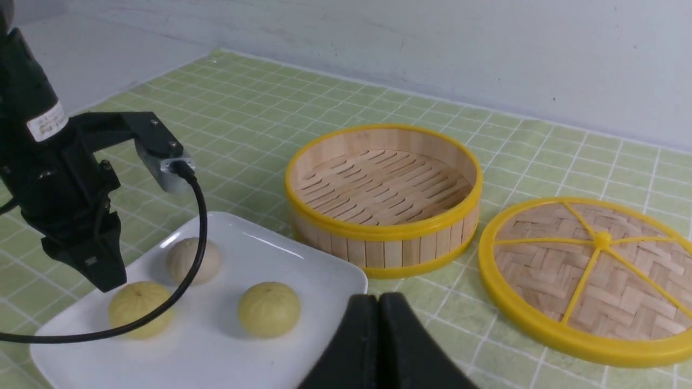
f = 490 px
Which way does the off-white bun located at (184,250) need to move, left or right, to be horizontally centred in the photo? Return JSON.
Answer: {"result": "right"}
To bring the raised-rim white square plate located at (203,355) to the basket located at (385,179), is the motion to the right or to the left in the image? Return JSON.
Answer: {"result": "right"}
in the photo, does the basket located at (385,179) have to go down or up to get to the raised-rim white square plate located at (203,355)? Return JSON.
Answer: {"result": "down"}
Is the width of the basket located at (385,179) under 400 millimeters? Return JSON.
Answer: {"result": true}
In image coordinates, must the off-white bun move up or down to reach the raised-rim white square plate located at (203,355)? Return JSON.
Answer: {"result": "down"}
